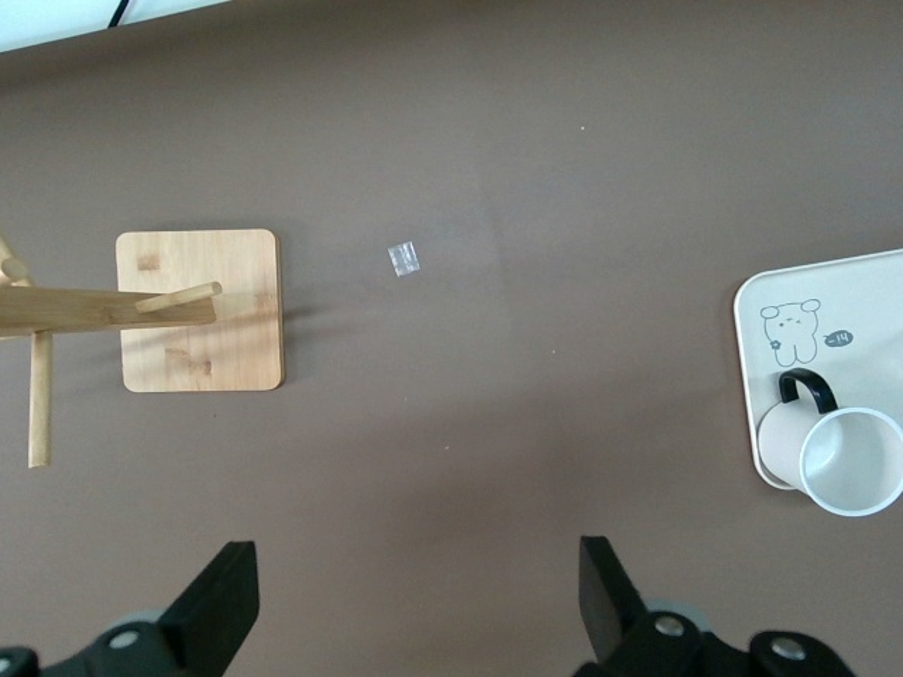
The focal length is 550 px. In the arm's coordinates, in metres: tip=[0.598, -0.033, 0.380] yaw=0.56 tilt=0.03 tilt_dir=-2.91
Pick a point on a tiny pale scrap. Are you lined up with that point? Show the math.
Tiny pale scrap: pixel (404, 258)
Going straight down, the gripper lands at: (458, 377)
Gap right in the picture: about -0.051 m
Gap up in the picture: about 0.119 m
Picture right, in the arm's axes = (cos(yaw), sin(yaw)) = (cos(0.56), sin(0.56)) = (0.847, 0.531)
Picture up, in the arm's axes = (-sin(yaw), cos(yaw)) = (-0.531, 0.847)
Move = gap right * picture right + gap up * picture up = -0.051 * (0.847, 0.531) + 0.119 * (-0.531, 0.847) = (-0.106, 0.074) m
Goal = tip + move = (0.598, -0.033) + (-0.106, 0.074) = (0.492, 0.041) m
Length of the move = sqrt((-0.106)^2 + 0.074^2) = 0.129 m
Lined up (within 0.02 m)? 0.129 >= 0.02, so no
